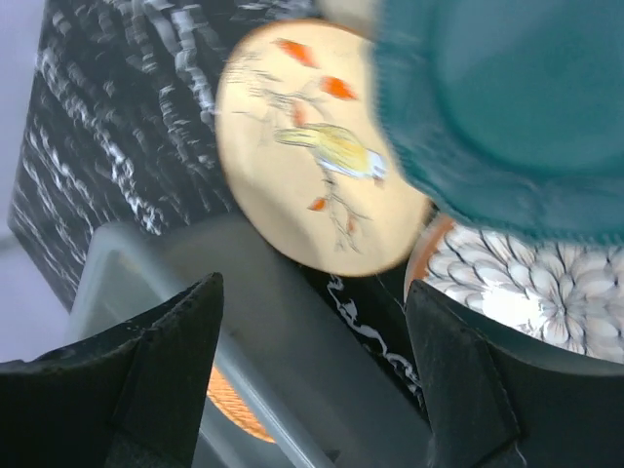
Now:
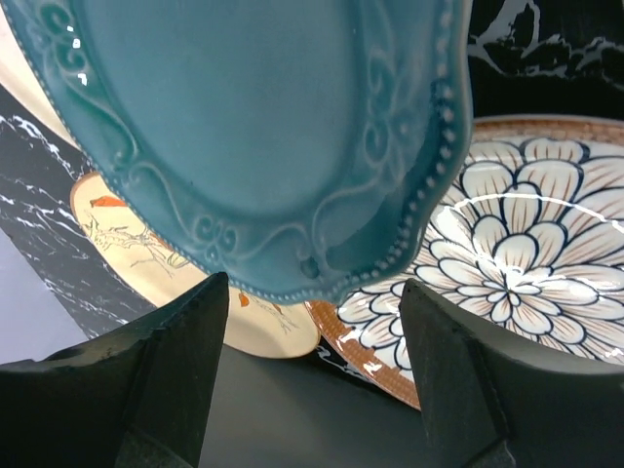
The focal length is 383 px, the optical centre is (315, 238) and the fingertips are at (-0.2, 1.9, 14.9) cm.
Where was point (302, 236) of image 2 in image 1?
[531, 191]
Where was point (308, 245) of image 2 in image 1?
[534, 199]
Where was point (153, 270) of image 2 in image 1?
[251, 129]
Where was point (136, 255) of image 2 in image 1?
[248, 107]
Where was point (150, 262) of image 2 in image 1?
[255, 121]
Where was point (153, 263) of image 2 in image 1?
[257, 123]
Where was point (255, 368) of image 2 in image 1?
[269, 254]
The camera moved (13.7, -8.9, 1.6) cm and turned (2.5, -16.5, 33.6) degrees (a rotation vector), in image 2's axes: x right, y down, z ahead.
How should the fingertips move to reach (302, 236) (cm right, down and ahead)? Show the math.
Same point in image 1: (531, 191)
Lens distortion: small
With the camera's turn undone = (531, 191) rotated by (-2.5, 16.5, -33.6) degrees = (620, 28)
Parallax in x = 620 − 302 = 318 px
Pixels from centre = 620 − 315 = 305 px
Depth = (focal length × move right − pixels from centre × move ahead) / parallax = (383 × 13.7 − 305 × 1.6) / 318 = (5247.1 − 488) / 318 = 4759.1 / 318 = 15.0 cm
Right of the camera = (x − centre x) × depth / focal length = (302 − 315) × 15.0 / 383 = -0.5 cm
Down from the camera = (y − centre y) × depth / focal length = (236 − 238) × 15.0 / 383 = -0.1 cm
From the fingertips = (right, down, depth) − fingertips = (-0.5, -0.1, 15.0) − (-0.2, 1.9, 14.9) = (-0.3, -2.0, 0.1) cm
If I closed now, would that point be between the fingertips? no
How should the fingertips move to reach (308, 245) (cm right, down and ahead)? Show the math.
Same point in image 1: (534, 199)
Lens distortion: small
With the camera's turn undone = (534, 199) rotated by (-2.5, 16.5, -33.6) degrees = (630, 33)
Parallax in x = 630 − 308 = 322 px
Pixels from centre = 630 − 315 = 315 px
Depth = (focal length × move right − pixels from centre × move ahead) / parallax = (383 × 13.7 − 315 × 1.6) / 322 = (5247.1 − 504) / 322 = 4743.1 / 322 = 14.7 cm
Right of the camera = (x − centre x) × depth / focal length = (308 − 315) × 14.7 / 383 = -0.3 cm
Down from the camera = (y − centre y) × depth / focal length = (245 − 238) × 14.7 / 383 = 0.3 cm
From the fingertips = (right, down, depth) − fingertips = (-0.3, 0.3, 14.7) − (-0.2, 1.9, 14.9) = (-0.1, -1.6, -0.2) cm
If I closed now, would that point be between the fingertips? maybe
